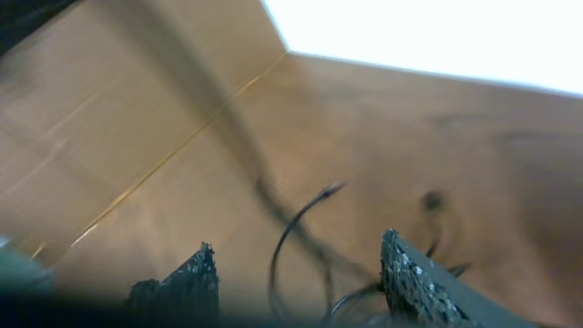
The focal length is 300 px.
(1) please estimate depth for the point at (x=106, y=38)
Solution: Approx. 59.5 cm.
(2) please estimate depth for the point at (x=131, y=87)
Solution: Approx. 65.4 cm.
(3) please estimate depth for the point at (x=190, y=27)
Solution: Approx. 67.4 cm.
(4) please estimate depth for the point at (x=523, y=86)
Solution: Approx. 41.1 cm.
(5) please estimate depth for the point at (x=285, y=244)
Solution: Approx. 42.5 cm.
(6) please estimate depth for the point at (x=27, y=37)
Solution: Approx. 53.7 cm.
